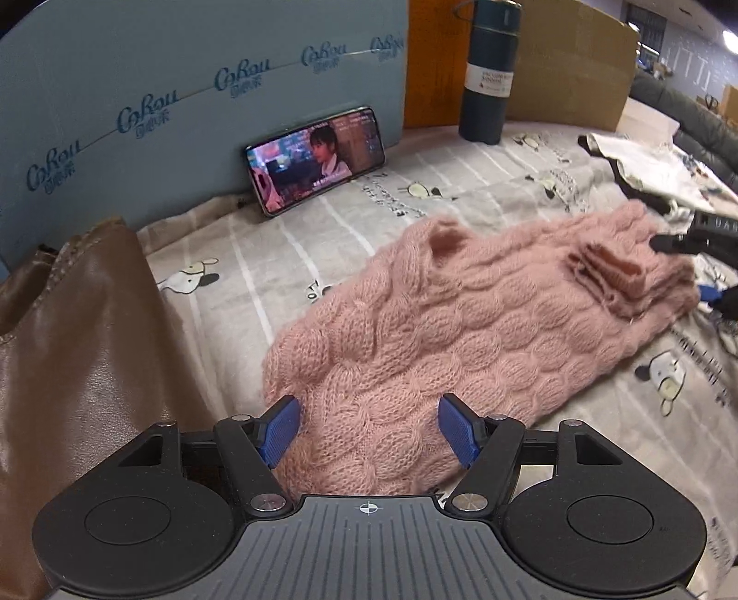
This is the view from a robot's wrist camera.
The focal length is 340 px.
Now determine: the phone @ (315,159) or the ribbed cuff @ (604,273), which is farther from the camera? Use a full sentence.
Between the phone @ (315,159) and the ribbed cuff @ (604,273), the more distant from the lens is the phone.
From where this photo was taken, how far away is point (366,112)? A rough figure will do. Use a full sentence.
Measured from the camera, point (366,112) is 336 millimeters away.
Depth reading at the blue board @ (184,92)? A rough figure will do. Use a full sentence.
The depth of the blue board @ (184,92) is 201 millimeters.
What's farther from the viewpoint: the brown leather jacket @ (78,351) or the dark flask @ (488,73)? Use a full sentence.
Ranking the brown leather jacket @ (78,351) and the dark flask @ (488,73) by depth, the farther comes out as the dark flask.
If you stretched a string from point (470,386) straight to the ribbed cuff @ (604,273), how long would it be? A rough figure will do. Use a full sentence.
The straight-line distance between point (470,386) and the ribbed cuff @ (604,273) is 126 millimeters.
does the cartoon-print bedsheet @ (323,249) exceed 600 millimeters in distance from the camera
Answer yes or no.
No.
